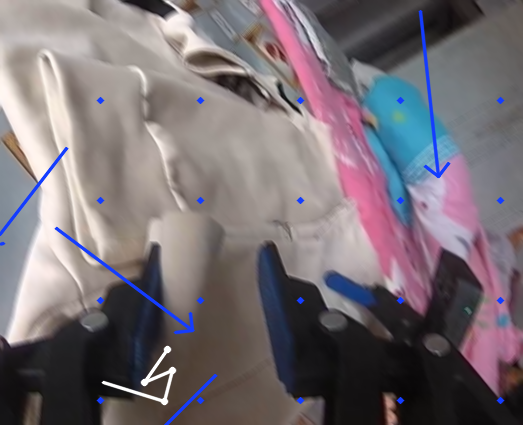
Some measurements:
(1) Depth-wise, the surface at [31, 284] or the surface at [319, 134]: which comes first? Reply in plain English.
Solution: Out of the surface at [31, 284] and the surface at [319, 134], closest to the camera is the surface at [31, 284].
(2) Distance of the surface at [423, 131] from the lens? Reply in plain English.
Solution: The distance between the lens and the surface at [423, 131] is 116.8 cm.
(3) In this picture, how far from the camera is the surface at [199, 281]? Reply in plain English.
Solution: Seen from the camera, the surface at [199, 281] lies at a depth of 12.2 cm.
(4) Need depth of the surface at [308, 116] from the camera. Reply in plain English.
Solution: Along the camera's viewing axis, the surface at [308, 116] is 55.6 cm out.
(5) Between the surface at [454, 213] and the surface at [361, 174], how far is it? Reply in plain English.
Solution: In the real scene, the surface at [361, 174] and the surface at [454, 213] are separated by 59.2 cm, point to point.
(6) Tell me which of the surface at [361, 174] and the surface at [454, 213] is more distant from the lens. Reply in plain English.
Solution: For the surface at [361, 174] versus the surface at [454, 213], the deeper object is the surface at [454, 213].
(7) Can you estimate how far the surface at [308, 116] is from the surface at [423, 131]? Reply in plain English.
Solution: The 3D distance between the surface at [423, 131] and the surface at [308, 116] comes to 81.4 cm.
